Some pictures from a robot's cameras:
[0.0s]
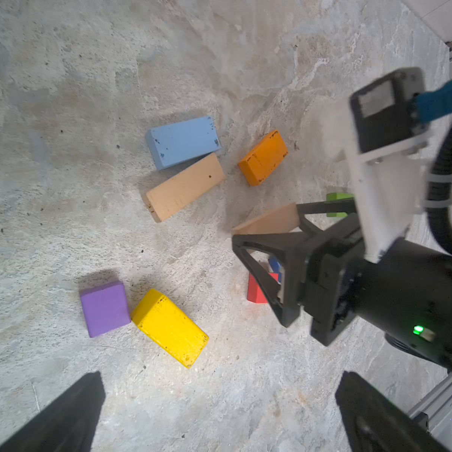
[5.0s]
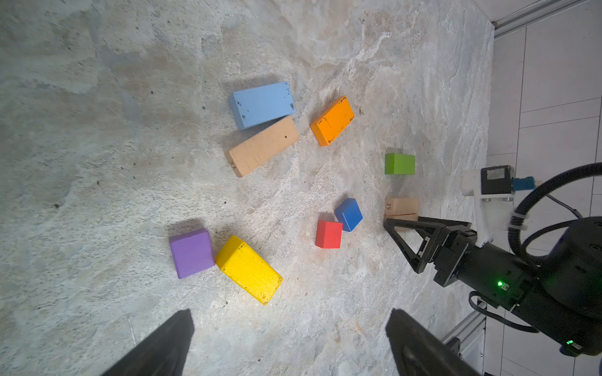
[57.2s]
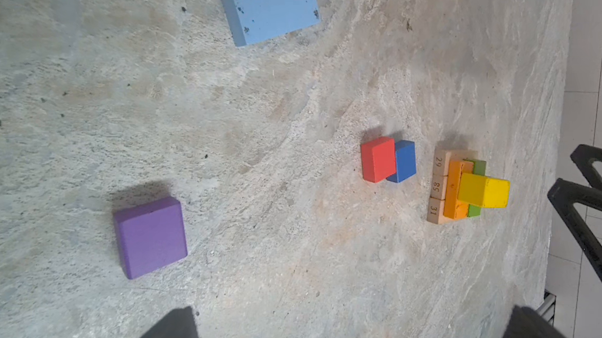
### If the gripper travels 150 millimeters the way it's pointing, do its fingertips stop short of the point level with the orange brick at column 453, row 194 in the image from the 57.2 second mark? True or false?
True.

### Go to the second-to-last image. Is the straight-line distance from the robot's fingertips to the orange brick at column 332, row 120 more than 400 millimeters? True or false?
False.

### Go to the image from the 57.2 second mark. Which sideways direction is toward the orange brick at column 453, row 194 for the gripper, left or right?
Right.

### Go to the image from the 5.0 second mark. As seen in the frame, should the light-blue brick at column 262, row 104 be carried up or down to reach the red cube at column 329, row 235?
Down.

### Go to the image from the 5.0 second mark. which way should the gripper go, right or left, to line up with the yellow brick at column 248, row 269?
Left.

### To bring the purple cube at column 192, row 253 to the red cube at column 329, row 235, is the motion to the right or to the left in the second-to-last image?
Right.

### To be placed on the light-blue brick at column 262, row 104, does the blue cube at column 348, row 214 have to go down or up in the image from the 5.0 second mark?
Up.

